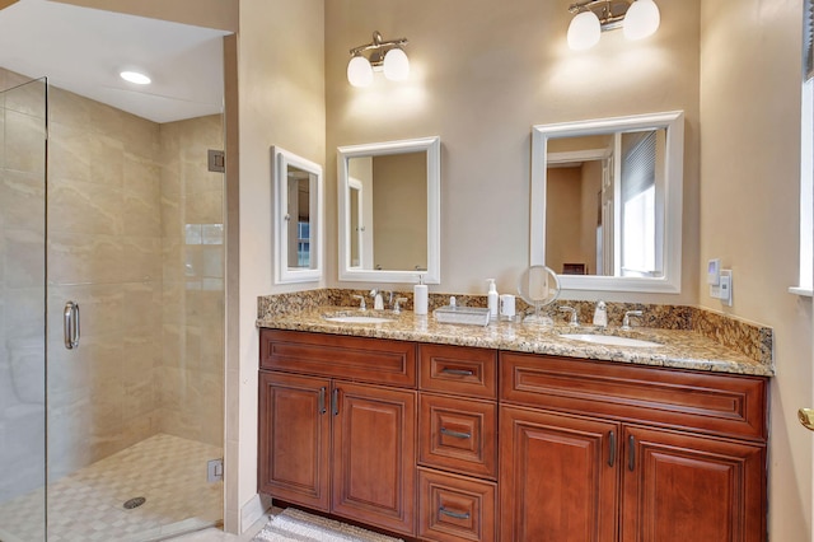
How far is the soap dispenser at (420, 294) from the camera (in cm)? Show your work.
Edge pixels: (421, 273), (420, 315)
Real size: about 22.6 cm
Size in pixels = sqrt((421 - 420)^2 + (315 - 273)^2) = 42 px
Focal length: about 360 px
Depth = focal length * real size / size in pixels = 360 * 22.6 / 42 = 193.7 cm
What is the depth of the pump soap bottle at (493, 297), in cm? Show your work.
Edge pixels: (492, 279), (493, 320)
Real size: about 20.8 cm
Size in pixels = sqrt((493 - 492)^2 + (320 - 279)^2) = 41 px
Depth = focal length * real size / size in pixels = 360 * 20.8 / 41 = 182.6 cm
